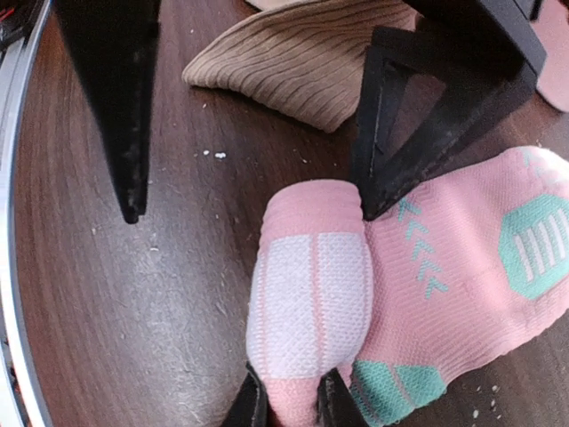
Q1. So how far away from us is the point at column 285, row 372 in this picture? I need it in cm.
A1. 7.1 cm

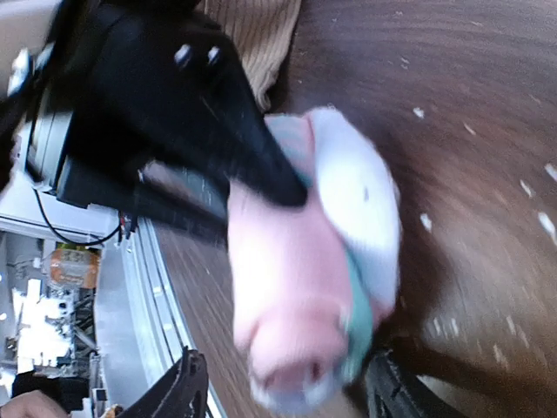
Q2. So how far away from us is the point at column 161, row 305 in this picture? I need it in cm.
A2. 26.4 cm

